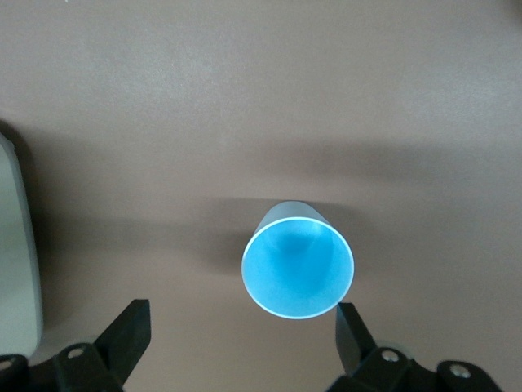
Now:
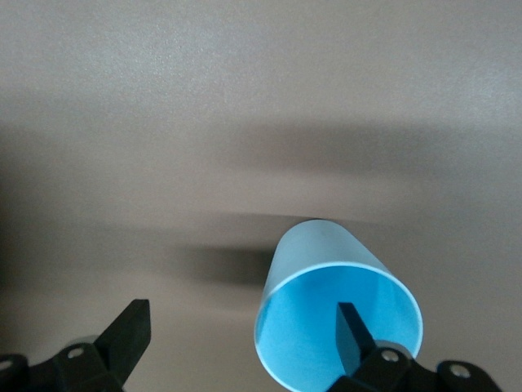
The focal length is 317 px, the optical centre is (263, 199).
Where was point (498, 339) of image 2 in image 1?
[437, 293]
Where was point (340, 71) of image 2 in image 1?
[303, 92]
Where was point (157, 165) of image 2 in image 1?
[172, 163]
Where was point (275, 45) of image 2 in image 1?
[255, 75]
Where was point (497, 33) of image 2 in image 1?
[411, 64]
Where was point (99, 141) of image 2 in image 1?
[130, 147]
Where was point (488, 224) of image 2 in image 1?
[420, 202]
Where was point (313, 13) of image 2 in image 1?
[281, 53]
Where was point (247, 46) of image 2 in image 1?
[236, 76]
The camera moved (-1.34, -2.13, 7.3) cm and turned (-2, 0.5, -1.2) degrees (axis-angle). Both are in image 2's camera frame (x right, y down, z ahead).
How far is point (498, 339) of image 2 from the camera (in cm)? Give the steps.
In image 1: (437, 293)
Lens distortion: small
With the camera's turn undone = (437, 293) rotated by (2, -0.5, 1.2) degrees = (430, 284)
Parallax in x = 430 - 498 = -68 px
Pixels from centre = 430 - 263 = 167 px
Depth = (focal length × move right - pixels from centre × move ahead) / parallax = (317 × (-1.34) - 167 × 7.3) / (-68) = (-424.78 - 1219.1) / (-68) = -1643.88 / (-68) = 24.2 cm
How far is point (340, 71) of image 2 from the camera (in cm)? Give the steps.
In image 1: (303, 92)
Lens distortion: small
With the camera's turn undone = (303, 92) rotated by (2, -0.5, 1.2) degrees = (303, 80)
Parallax in x = 303 - 340 = -37 px
Pixels from centre = 303 - 263 = 40 px
Depth = (focal length × move right - pixels from centre × move ahead) / parallax = (317 × (-1.34) - 40 × 7.3) / (-37) = (-424.78 - 292) / (-37) = -716.78 / (-37) = 19.4 cm
